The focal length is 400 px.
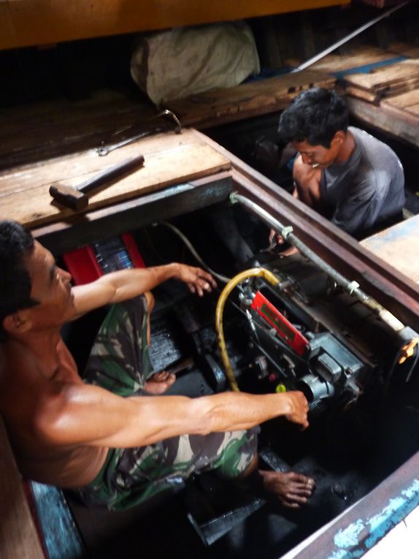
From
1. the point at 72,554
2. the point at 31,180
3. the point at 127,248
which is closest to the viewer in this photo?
the point at 72,554

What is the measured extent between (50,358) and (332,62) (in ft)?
12.8

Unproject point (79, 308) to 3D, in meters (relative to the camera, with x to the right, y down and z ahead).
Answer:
(-0.67, 0.15, 2.05)

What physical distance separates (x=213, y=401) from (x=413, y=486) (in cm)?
73

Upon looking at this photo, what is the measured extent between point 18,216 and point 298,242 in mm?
1431

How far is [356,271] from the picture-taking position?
5.48 feet

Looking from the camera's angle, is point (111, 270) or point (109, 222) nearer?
point (109, 222)

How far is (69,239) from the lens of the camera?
82.2 inches

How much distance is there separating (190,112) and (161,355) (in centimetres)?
185

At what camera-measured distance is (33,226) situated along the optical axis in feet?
6.68

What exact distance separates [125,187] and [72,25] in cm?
132

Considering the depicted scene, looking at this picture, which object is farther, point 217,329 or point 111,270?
point 111,270

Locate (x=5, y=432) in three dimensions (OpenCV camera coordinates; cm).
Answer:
(-68, 51, 132)

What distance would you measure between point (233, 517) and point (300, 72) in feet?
12.1

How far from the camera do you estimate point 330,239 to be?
6.08ft

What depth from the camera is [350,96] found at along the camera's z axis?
350 centimetres

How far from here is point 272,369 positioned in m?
2.17

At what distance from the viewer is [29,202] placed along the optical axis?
2.18m

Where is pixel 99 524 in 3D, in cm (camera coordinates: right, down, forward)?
(-60, 134, 216)

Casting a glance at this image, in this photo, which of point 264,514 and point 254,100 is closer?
point 264,514

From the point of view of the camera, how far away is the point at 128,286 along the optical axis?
2227 mm

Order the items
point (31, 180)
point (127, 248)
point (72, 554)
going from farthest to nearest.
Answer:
point (127, 248)
point (31, 180)
point (72, 554)

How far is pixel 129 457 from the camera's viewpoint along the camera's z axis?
180 centimetres
